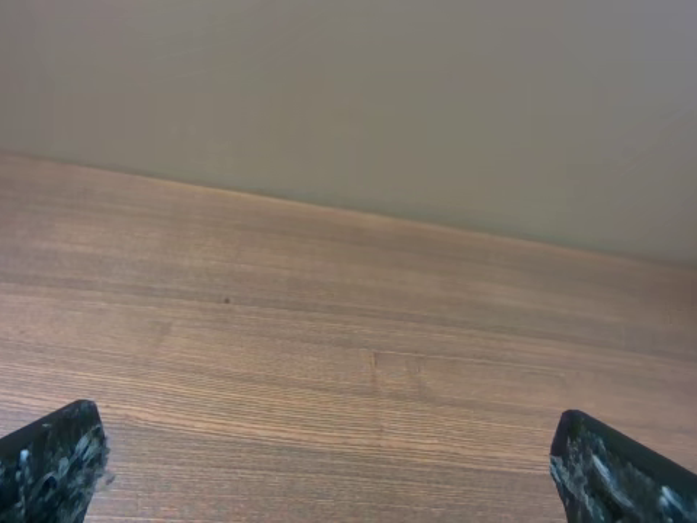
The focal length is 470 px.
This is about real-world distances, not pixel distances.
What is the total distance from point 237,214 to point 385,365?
10.91 inches

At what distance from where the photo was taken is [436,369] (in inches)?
15.22

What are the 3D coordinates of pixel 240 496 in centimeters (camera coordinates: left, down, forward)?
(6.0, 13.0, 25.8)

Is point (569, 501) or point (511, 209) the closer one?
point (569, 501)

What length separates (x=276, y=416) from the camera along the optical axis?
0.311 m

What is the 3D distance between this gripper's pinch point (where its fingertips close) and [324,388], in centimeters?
25.4

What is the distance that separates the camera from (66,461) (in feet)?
0.265

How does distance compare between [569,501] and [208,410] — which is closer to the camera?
[569,501]

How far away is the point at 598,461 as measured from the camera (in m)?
0.081

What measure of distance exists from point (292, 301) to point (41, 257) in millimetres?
224

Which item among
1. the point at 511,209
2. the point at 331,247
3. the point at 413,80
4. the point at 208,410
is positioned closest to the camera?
the point at 208,410

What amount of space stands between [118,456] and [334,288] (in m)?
0.245

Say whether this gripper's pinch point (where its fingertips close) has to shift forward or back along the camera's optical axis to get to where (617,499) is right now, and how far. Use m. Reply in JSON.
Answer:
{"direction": "back", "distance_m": 0.019}

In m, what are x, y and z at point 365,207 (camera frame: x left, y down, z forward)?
(-0.022, -0.075, 0.648)

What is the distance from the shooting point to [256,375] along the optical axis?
1.111ft

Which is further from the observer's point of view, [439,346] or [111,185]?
[111,185]

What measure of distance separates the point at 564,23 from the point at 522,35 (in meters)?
0.048

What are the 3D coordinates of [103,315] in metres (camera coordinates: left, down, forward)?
(0.191, 0.042, 0.359)

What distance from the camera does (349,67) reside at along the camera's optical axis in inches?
21.80

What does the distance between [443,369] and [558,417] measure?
0.093 metres

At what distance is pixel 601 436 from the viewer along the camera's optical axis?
3.20 inches

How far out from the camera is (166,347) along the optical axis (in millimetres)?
344

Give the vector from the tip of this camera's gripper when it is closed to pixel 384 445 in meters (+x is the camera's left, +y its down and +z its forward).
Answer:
(-0.027, 0.087, 0.214)

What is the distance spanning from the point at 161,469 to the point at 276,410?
0.081 m

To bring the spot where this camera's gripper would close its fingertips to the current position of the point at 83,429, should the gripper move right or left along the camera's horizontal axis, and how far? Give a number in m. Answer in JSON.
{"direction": "left", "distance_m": 0.046}

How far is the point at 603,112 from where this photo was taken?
1.958 feet

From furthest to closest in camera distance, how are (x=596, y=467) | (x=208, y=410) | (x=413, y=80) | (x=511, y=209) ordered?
(x=511, y=209) > (x=413, y=80) > (x=208, y=410) > (x=596, y=467)
